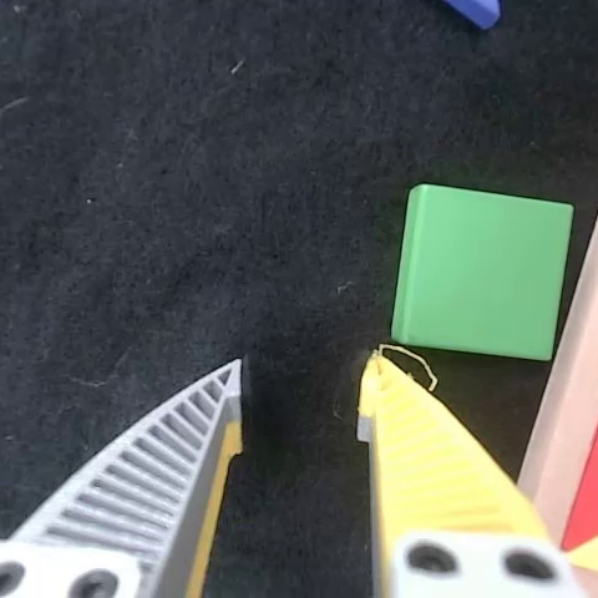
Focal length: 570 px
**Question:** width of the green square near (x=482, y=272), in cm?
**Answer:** 3.5 cm

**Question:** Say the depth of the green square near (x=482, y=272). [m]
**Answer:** 0.122 m

